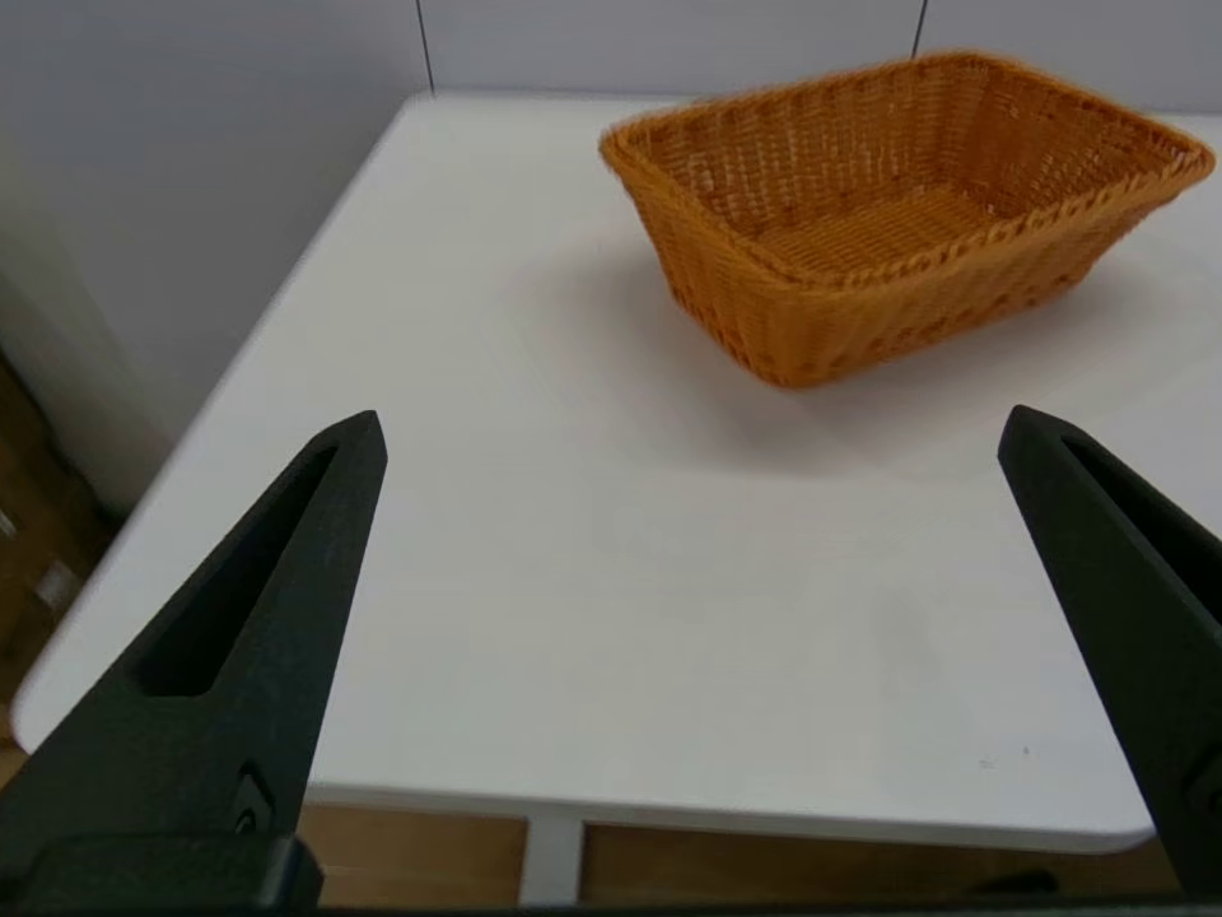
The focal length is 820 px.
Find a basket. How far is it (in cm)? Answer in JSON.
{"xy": [884, 201], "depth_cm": 56.3}
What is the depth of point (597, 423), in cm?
40.8
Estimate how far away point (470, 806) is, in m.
0.283
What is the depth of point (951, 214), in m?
0.554
